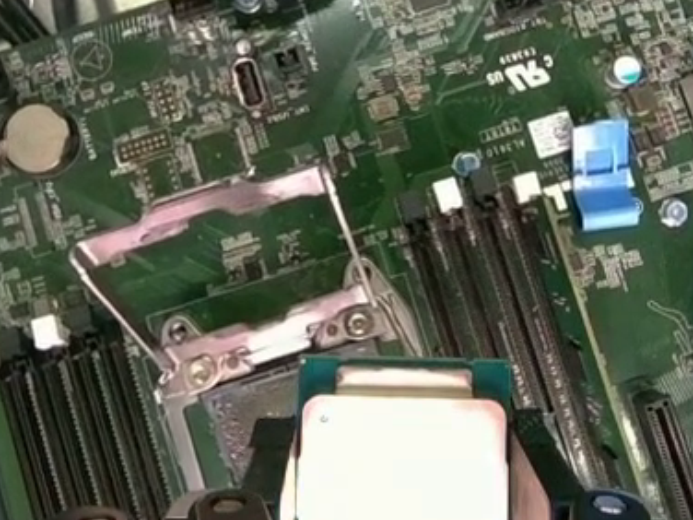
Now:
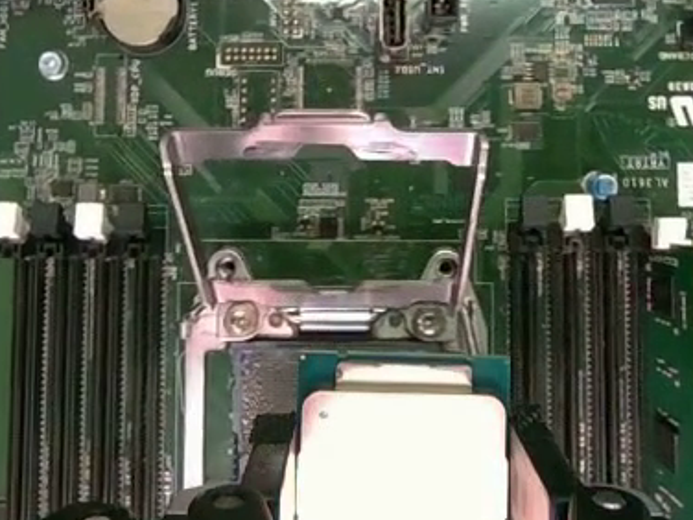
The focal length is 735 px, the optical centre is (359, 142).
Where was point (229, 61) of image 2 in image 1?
[127, 158]
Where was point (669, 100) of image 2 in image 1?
[504, 72]
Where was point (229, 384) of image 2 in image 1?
[211, 429]
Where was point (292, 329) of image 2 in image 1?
[248, 365]
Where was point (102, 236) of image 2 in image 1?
[62, 341]
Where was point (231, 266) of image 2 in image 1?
[182, 329]
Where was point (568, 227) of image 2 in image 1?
[444, 209]
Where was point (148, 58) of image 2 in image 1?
[58, 177]
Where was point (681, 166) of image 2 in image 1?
[531, 125]
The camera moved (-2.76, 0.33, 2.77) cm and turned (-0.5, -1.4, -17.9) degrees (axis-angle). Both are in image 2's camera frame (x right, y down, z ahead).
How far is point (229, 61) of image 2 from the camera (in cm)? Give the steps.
In image 1: (127, 158)
Lens distortion: small
Corrected for the turn = (127, 158) rotated by (0.5, 1.4, 17.9) degrees = (154, 83)
Parallax in x = 154 − 229 = -75 px
Pixels from centre = 154 − 359 = -205 px
Depth = (focal length × move right − pixels from centre × move ahead) ÷ parallax = (735 × (-2.76) − (-205) × 2.77) ÷ (-75) = (-2028.6 − (-567.85)) ÷ (-75) = -1460.75 ÷ (-75) = 19.5 cm
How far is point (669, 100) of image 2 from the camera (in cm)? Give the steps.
In image 1: (504, 72)
Lens distortion: small
Corrected for the turn = (504, 72) rotated by (0.5, 1.4, 17.9) degrees = (538, 116)
Parallax in x = 538 − 669 = -131 px
Pixels from centre = 538 − 359 = 179 px
Depth = (focal length × move right − pixels from centre × move ahead) ÷ parallax = (735 × (-2.76) − 179 × 2.77) ÷ (-131) = (-2028.6 − 495.83) ÷ (-131) = -2524.43 ÷ (-131) = 19.3 cm
